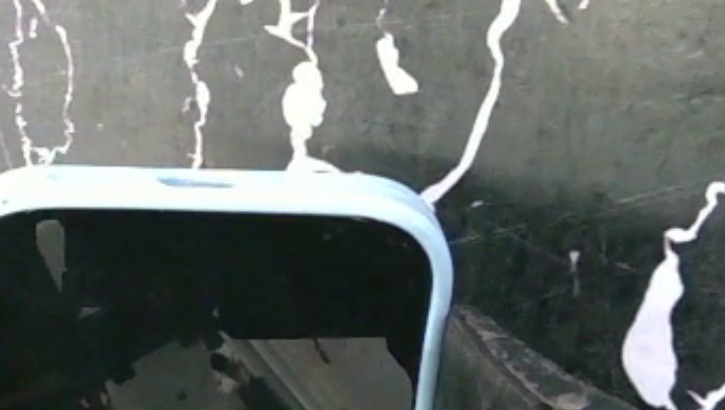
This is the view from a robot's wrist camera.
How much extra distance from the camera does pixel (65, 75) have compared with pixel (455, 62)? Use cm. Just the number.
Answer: 3.5
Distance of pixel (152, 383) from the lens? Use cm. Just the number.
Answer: 14.2
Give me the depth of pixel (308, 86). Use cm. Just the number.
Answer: 17.7
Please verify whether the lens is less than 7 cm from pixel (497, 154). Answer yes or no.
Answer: no
